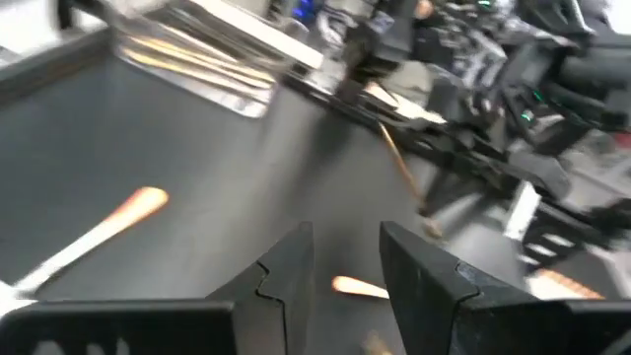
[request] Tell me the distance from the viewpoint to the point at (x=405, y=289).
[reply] 8.3cm or so.
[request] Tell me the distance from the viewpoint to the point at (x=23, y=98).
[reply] 35.9cm or so.
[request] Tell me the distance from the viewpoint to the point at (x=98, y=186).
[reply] 32.7cm or so.
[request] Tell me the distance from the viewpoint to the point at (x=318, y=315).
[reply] 33.1cm or so.
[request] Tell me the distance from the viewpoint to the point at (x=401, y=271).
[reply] 8.5cm or so.
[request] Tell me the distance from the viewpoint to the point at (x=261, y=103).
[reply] 52.0cm or so.
